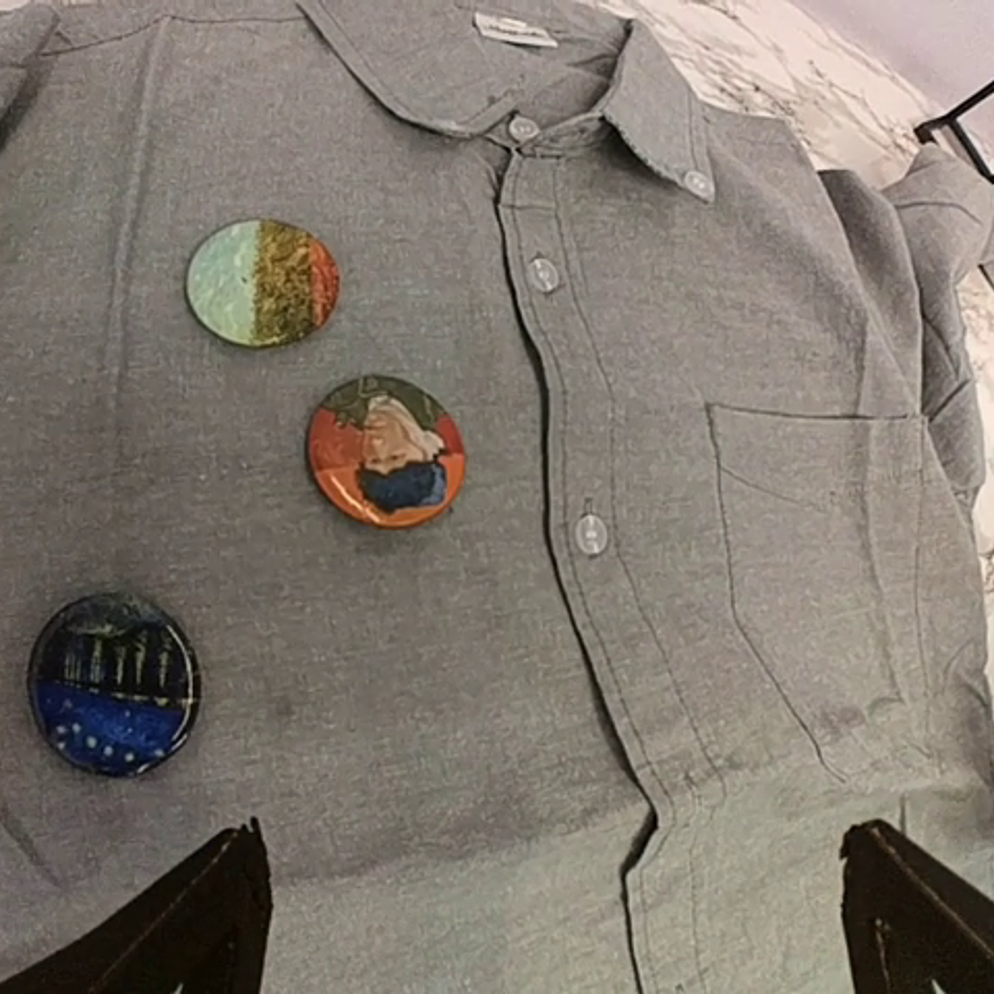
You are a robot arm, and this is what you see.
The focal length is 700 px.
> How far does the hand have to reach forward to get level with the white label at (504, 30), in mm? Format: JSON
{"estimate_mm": 247}
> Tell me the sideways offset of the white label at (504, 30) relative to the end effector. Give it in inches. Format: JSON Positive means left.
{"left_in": 0.8}
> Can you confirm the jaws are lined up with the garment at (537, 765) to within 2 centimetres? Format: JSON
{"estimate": false}
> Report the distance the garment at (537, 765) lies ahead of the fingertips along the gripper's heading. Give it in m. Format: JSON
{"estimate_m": 0.078}
